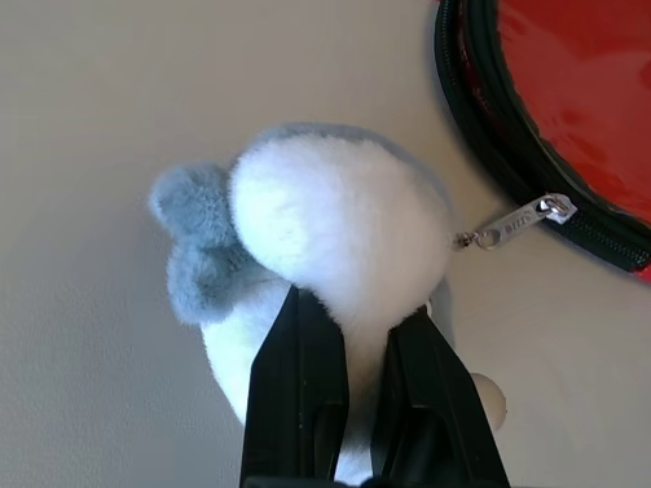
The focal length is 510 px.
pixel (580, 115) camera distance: 20.3cm.
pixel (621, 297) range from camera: 19.4cm.
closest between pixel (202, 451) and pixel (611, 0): Pixel (202, 451).
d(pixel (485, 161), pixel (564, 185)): 2.8cm.
